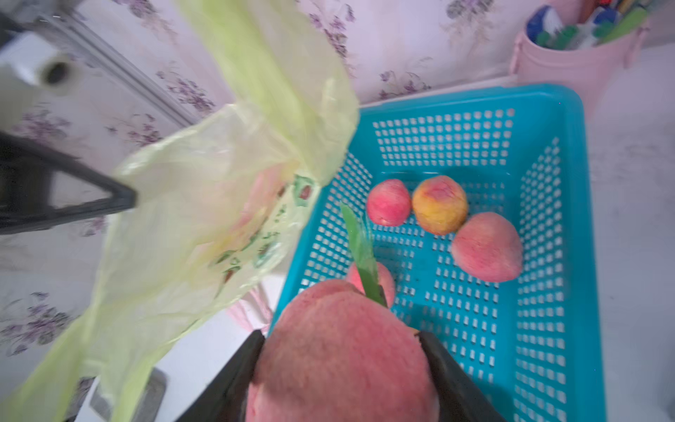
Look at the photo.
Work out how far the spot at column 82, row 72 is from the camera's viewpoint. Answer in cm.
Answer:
Roughly 54.0 centimeters.
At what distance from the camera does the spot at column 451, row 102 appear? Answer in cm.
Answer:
Estimated at 28.1 centimeters.
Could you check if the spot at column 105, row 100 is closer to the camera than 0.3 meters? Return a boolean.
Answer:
False
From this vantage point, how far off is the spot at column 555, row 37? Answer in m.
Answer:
It's 0.247 meters away.
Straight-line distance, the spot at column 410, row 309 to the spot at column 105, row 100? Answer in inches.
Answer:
Estimated: 31.7 inches.
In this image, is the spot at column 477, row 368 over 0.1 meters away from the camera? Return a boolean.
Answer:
True
